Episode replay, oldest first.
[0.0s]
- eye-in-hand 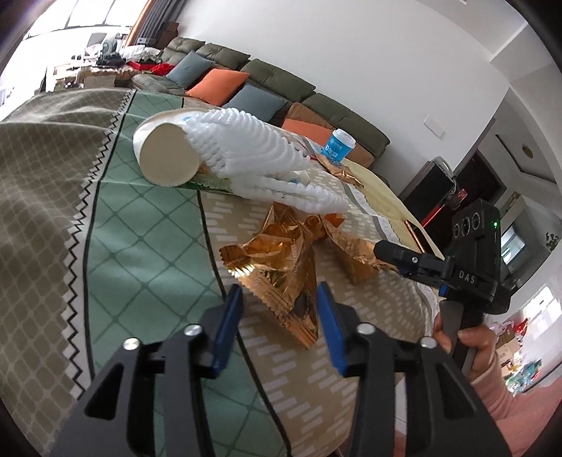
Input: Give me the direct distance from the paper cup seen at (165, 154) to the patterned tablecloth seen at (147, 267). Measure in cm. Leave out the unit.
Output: 8.3
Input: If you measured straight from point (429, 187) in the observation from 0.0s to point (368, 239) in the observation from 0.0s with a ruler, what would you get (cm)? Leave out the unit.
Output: 153.3
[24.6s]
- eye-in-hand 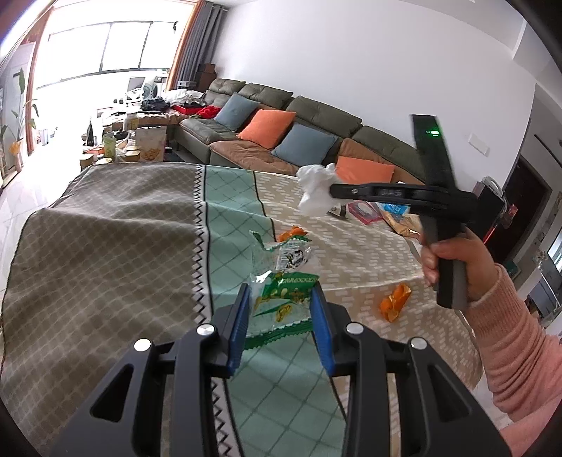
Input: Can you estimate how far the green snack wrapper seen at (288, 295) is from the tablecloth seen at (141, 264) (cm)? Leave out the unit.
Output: 14.1
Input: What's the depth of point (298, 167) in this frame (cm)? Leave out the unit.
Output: 148.3
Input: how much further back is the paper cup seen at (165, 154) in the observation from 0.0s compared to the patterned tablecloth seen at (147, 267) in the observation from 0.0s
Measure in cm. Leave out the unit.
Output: 3.8
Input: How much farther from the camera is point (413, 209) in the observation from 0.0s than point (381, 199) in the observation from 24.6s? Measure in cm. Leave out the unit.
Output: 133.0
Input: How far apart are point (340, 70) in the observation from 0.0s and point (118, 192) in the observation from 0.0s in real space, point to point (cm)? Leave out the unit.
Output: 193.9
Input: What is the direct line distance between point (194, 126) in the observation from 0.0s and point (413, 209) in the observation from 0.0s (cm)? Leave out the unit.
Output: 180.0
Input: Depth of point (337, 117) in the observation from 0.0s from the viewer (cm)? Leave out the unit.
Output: 140.0
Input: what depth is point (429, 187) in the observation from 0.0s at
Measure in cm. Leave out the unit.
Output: 135.3
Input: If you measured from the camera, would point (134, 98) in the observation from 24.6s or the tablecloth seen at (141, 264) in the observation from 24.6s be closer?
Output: tablecloth seen at (141, 264) in the observation from 24.6s
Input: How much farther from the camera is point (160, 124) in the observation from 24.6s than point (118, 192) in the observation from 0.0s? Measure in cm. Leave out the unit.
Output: 161.6
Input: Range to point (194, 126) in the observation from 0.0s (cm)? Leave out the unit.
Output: 12.5
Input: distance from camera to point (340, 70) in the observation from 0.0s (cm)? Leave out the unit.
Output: 137.9
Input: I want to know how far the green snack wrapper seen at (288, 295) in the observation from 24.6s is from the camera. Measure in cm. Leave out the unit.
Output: 11.2
